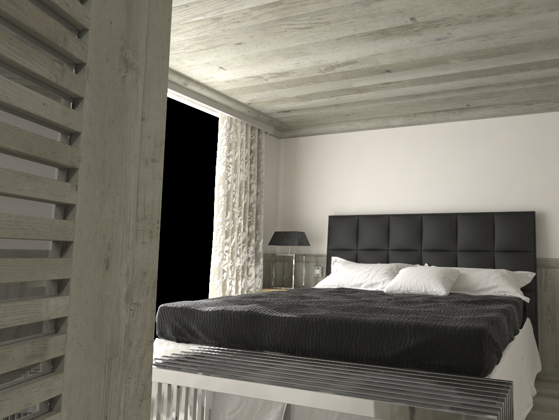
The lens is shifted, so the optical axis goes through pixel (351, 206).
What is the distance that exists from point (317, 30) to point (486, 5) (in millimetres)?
1202

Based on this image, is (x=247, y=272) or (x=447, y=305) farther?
(x=247, y=272)

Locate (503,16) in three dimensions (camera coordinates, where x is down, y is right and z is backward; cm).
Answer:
(-131, 105, -329)

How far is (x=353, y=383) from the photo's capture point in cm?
218

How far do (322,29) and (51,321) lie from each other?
10.2 feet

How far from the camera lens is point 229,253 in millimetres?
5268

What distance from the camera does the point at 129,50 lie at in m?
1.03

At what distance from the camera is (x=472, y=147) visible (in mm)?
5405

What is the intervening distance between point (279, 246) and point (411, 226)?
1876 millimetres

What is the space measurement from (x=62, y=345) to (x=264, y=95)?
443 cm

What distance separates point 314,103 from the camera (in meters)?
5.23

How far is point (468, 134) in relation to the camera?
5.44 m

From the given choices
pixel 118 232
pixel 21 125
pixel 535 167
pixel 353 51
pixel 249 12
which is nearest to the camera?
pixel 21 125

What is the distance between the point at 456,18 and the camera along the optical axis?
10.9 feet

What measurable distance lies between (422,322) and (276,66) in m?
2.71

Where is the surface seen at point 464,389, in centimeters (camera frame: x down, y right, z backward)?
(81, 50, -211)

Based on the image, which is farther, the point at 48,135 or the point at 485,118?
the point at 485,118

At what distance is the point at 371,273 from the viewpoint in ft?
16.6

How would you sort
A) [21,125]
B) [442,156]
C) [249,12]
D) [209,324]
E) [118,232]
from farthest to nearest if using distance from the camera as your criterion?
[442,156] → [249,12] → [209,324] → [118,232] → [21,125]

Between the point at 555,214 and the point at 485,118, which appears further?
the point at 485,118

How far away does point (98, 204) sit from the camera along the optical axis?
92 centimetres

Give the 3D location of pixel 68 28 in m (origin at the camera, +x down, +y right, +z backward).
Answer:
(-0.32, -0.51, -0.86)

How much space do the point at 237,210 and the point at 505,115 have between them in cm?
317
